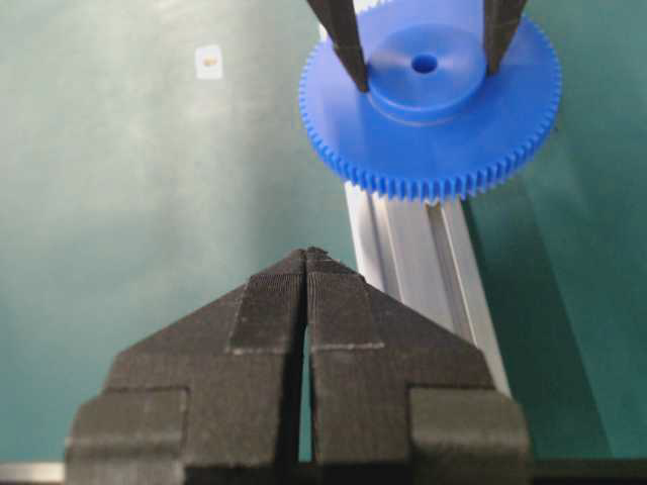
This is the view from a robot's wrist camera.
real distance point (x=20, y=54) to point (x=592, y=119) (inches): 16.1
true distance point (x=462, y=393) to point (x=86, y=358) (inches): 12.6
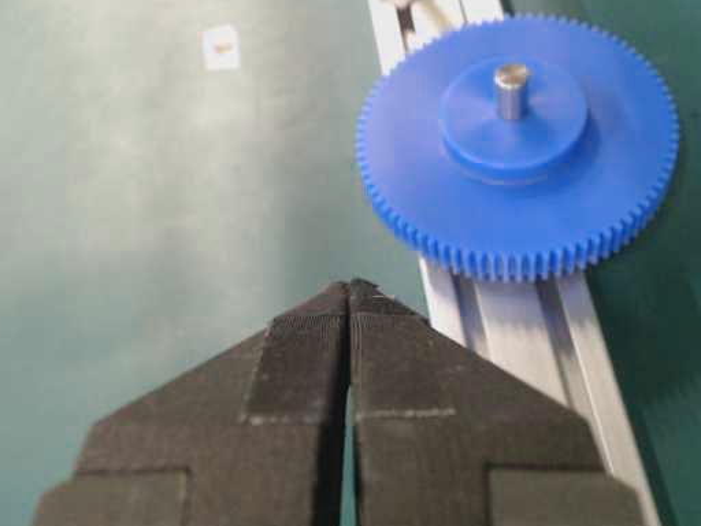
real distance point (x=52, y=367) to point (x=143, y=34) (inches): 7.8
true distance point (x=160, y=430) to point (x=549, y=293) (inches): 10.6
